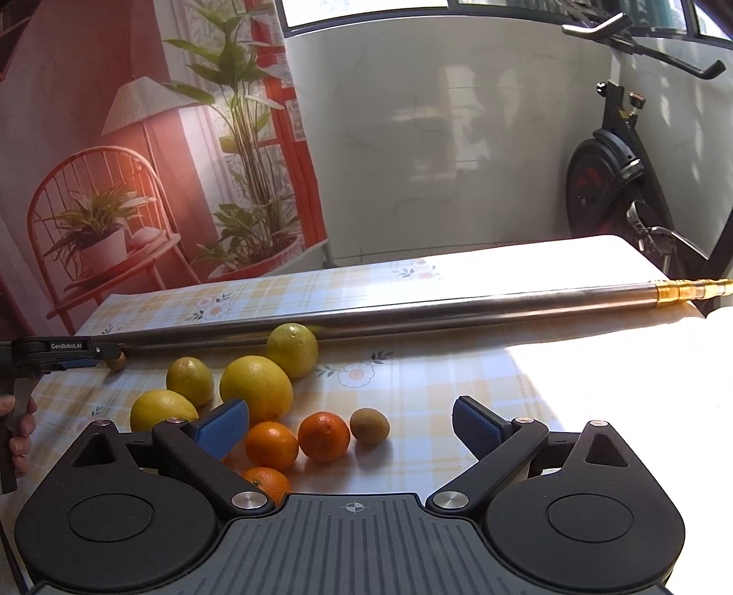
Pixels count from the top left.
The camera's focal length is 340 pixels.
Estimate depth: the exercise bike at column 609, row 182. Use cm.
It's 77.7 cm away.
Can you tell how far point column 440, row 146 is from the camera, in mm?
I'd say 1163 mm.
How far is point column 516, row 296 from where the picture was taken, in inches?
Roughly 11.5 in.
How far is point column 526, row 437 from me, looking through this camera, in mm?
It's about 79 mm away.
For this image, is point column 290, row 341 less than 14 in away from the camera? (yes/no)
Yes
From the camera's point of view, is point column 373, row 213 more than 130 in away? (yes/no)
No
